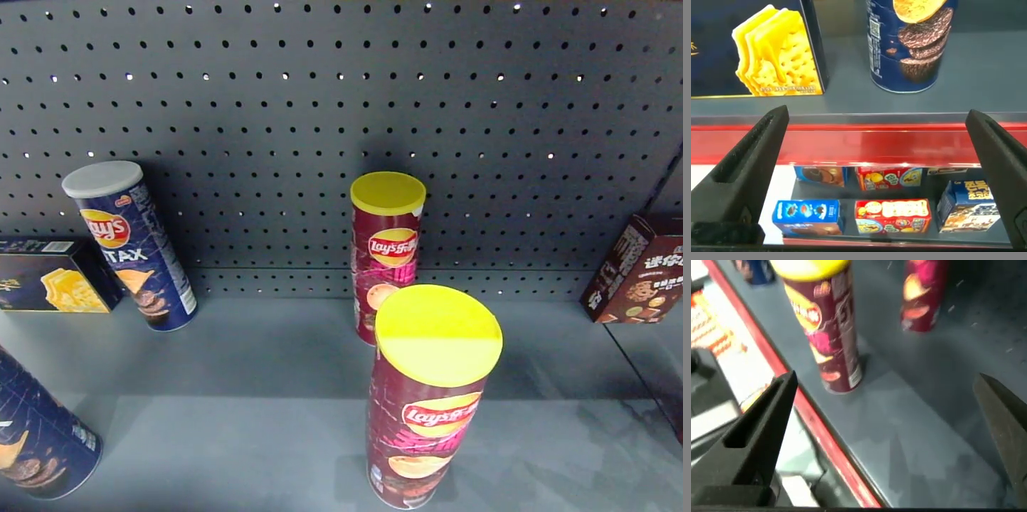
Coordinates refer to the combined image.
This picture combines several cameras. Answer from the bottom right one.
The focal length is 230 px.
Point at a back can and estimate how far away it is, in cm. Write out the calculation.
Position in the image: (924, 292)
Edge pixels: (903, 292), (942, 297)
Size in the image = sqrt((942 - 903)^2 + (297 - 292)^2) = 39 px
True size: about 6.4 cm
Distance from the camera = focal length * true size / size in the image = 230 * 6.4 / 39 = 37.7 cm
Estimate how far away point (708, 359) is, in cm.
58.4
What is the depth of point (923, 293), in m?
0.356
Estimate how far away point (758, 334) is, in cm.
45.8
